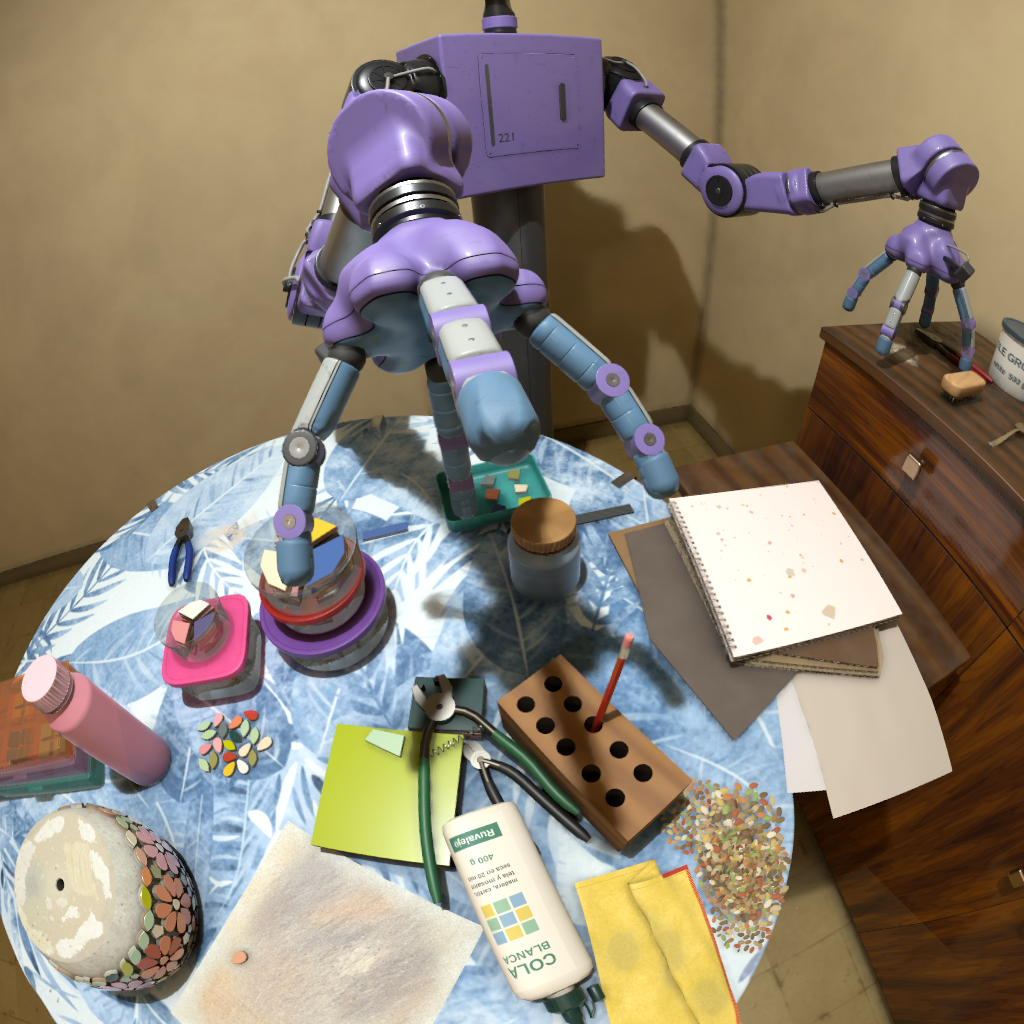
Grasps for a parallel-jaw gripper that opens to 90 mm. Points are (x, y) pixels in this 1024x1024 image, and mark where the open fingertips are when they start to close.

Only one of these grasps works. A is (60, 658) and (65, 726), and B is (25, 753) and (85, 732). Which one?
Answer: A

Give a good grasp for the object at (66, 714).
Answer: [[43, 726], [78, 666]]

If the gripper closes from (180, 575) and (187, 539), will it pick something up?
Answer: No

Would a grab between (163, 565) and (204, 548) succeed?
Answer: Yes

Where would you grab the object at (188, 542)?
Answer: [[167, 558], [202, 546]]

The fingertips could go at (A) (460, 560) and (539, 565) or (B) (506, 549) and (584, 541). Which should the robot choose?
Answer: B

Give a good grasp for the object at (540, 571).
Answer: [[505, 542], [584, 539]]

